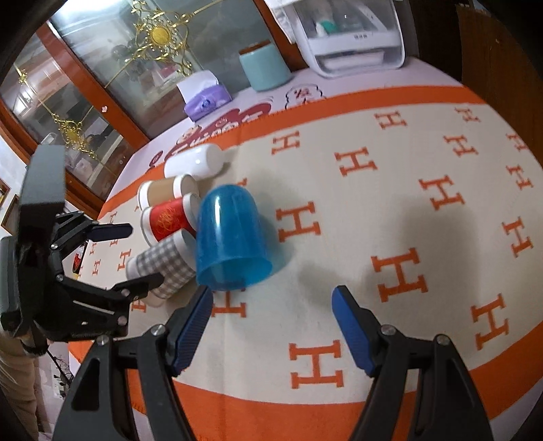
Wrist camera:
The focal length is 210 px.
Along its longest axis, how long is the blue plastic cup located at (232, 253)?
111 mm end to end.
